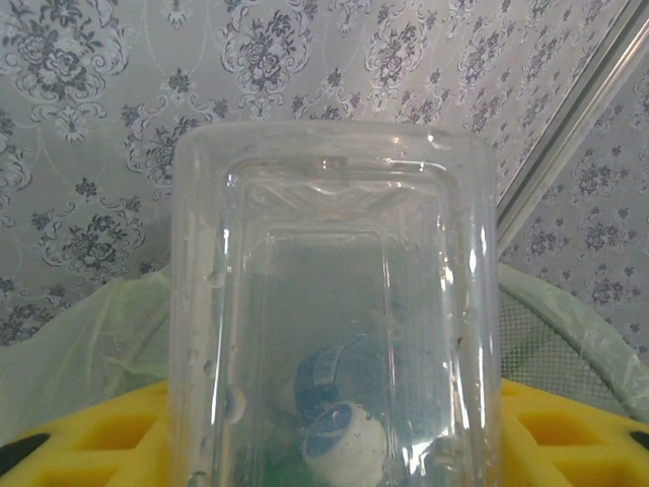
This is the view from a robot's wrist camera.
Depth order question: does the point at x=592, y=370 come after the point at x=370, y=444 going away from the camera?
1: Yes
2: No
1
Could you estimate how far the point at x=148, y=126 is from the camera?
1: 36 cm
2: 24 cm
2
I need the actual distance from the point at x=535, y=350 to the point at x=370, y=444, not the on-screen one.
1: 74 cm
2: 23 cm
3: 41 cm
2
